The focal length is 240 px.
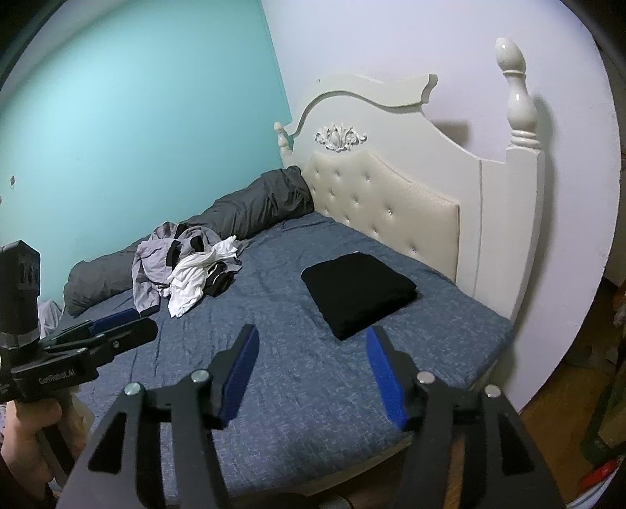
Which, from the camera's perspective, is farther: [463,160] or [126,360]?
[126,360]

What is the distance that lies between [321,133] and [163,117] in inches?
37.29

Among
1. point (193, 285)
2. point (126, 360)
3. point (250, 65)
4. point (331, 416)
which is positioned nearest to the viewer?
point (331, 416)

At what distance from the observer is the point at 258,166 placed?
134.4 cm

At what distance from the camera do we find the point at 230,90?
108.3 centimetres

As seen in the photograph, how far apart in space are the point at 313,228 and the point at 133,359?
0.93 metres

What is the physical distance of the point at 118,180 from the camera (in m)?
0.98

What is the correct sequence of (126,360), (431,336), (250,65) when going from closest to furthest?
(431,336) → (126,360) → (250,65)

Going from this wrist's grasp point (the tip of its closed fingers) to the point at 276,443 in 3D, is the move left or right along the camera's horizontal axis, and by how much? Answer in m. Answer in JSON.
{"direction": "left", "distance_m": 0.062}

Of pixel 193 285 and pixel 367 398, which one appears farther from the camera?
pixel 193 285

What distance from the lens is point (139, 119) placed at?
2.967 feet

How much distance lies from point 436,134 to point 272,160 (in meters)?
1.14

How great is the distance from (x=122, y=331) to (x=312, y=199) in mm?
1141

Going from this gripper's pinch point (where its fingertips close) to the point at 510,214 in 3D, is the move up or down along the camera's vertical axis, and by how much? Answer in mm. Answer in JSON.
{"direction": "up", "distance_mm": 133}

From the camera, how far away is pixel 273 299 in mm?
742

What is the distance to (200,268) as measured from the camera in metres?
0.89

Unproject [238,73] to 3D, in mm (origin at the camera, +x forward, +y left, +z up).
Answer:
(1055, 446, 1168)

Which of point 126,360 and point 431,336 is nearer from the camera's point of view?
point 431,336

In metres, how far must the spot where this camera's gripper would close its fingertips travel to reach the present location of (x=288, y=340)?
0.47

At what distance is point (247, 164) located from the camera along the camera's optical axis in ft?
4.30

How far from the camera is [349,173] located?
801mm

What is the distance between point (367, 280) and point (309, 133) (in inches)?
28.24

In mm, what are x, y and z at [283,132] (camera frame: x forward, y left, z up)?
(1254, 171, 793)

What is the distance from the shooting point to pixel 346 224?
1001 millimetres

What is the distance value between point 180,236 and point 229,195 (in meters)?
0.39

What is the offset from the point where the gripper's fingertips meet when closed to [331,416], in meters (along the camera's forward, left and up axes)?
(0.226, -0.031, -0.220)

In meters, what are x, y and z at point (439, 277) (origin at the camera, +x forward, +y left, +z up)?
(0.566, -0.331, -0.027)
